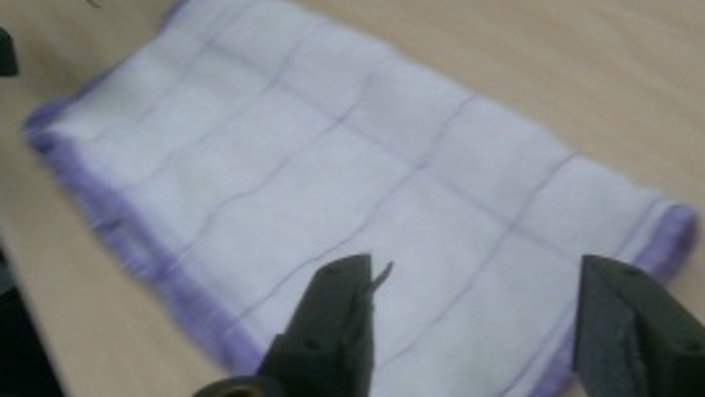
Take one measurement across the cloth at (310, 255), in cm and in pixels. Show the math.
Physical size ≈ 13.3 cm
Endpoints: (207, 348), (484, 99)
Apparent size = √((484 − 207)² + (348 − 99)²) = 372 px
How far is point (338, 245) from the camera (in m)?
0.199
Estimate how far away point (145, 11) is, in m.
0.322
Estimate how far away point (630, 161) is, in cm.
20.1
